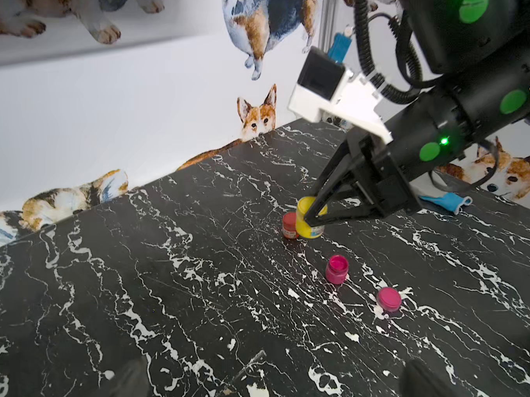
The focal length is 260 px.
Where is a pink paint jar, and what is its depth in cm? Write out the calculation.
Location: (337, 269)
Edges: (333, 283), (340, 255)
Apparent size = √((340 − 333)² + (283 − 255)²) = 29 px
True size ≈ 4.4 cm
Distance = focal length × true size / apparent size = 260 × 4.4 / 29 = 39.4 cm
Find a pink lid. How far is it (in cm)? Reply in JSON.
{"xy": [389, 297], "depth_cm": 39.0}
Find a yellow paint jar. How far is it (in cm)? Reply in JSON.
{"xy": [311, 232], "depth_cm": 28.5}
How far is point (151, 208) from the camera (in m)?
0.526
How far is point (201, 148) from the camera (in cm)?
69.2
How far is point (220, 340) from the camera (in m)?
0.351
